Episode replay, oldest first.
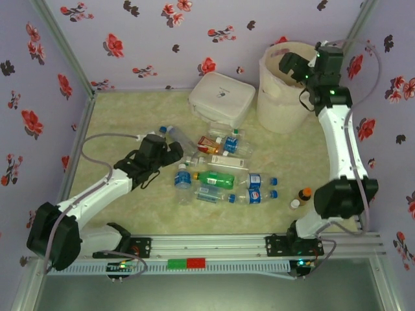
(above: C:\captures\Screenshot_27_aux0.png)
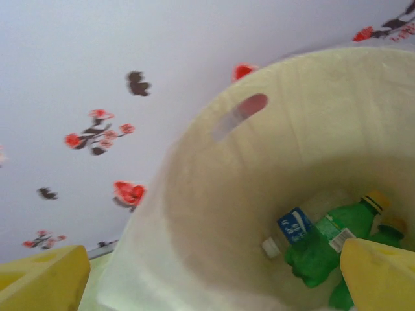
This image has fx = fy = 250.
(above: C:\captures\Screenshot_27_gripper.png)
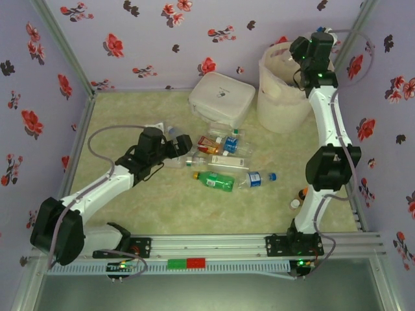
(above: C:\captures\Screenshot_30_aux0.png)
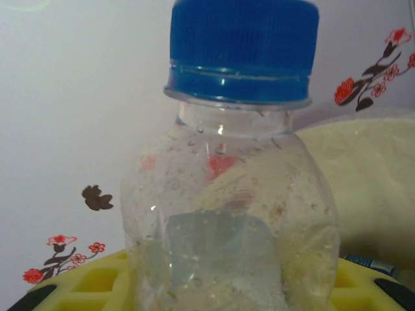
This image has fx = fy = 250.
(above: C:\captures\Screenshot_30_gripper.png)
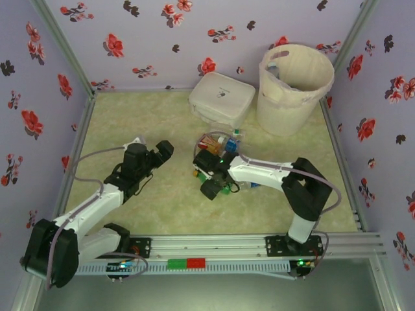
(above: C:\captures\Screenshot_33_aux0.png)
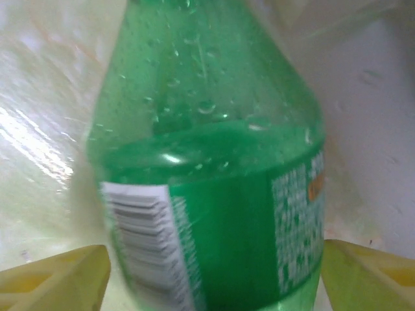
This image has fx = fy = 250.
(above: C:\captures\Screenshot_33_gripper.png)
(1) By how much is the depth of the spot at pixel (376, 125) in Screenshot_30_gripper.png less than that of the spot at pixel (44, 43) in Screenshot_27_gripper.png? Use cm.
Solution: 14.5 centimetres.
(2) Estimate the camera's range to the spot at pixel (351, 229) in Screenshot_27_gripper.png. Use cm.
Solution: ~34.0 centimetres.
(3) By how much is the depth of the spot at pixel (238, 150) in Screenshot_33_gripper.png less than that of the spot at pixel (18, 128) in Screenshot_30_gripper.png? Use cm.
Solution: 18.1 centimetres.
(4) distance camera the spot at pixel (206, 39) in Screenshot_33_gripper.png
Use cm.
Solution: ~9.1 centimetres.
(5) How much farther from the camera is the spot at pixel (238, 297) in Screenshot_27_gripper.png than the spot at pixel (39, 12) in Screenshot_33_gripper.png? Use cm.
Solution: 8.6 centimetres.
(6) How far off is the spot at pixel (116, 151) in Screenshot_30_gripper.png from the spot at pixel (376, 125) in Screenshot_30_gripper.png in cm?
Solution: ~24.3 centimetres.
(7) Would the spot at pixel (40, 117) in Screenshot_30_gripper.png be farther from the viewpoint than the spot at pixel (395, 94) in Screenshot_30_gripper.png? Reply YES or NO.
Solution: NO.
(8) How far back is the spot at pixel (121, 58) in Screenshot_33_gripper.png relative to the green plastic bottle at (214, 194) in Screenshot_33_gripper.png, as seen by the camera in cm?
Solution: ~3.2 centimetres.
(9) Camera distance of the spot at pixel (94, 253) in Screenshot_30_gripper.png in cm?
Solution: ~34.9 centimetres.
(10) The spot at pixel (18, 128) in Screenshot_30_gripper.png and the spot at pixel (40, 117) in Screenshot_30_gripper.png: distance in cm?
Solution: ~2.4 centimetres.
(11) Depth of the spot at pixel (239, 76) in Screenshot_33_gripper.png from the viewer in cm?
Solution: ~9.5 centimetres.
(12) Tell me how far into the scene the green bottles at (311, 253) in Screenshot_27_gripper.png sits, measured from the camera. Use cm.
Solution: ~35.1 centimetres.
